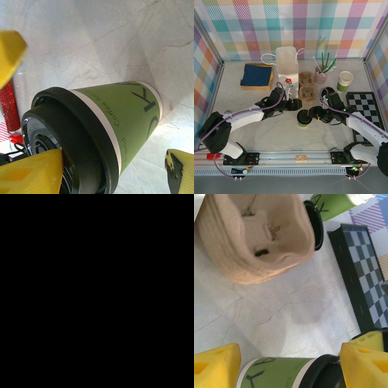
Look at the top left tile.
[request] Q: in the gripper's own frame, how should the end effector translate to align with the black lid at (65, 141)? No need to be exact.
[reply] Left: 3 centimeters / up: 1 centimeter
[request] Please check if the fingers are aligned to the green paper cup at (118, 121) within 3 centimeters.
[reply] Yes
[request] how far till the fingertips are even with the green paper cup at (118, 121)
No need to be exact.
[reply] Approx. 2 centimeters
